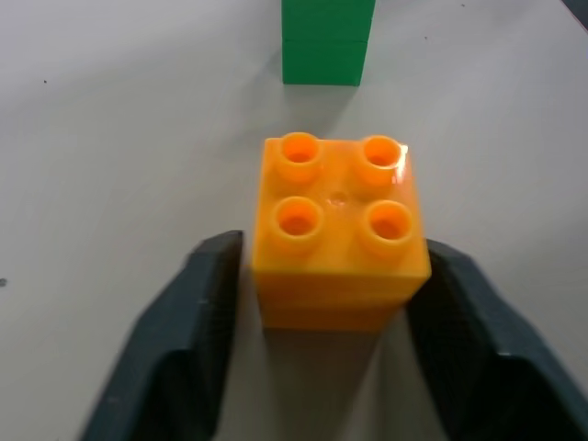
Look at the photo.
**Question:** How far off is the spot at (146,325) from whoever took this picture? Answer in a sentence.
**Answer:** It's roughly 6.5 centimetres from the lens.

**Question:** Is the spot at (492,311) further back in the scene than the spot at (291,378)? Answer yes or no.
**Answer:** no

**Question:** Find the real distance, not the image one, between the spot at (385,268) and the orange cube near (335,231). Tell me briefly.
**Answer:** About 1.2 centimetres apart.

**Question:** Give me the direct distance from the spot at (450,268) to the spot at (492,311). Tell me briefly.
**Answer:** Close to 1.3 centimetres.

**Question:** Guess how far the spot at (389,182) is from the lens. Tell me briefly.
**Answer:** Somewhere near 8.0 centimetres.

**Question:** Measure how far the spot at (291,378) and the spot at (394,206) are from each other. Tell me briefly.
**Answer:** 4.8 centimetres or so.

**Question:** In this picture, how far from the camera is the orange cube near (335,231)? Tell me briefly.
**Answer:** Approximately 7.4 centimetres.

